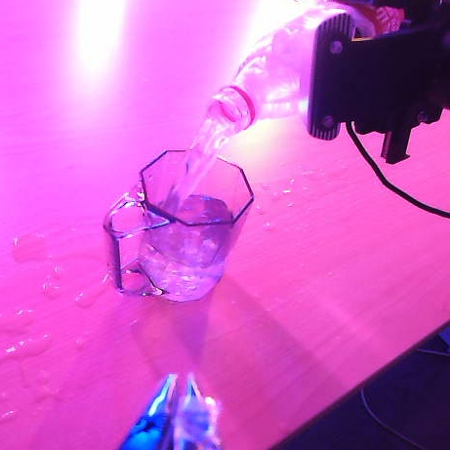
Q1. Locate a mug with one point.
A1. (186, 230)

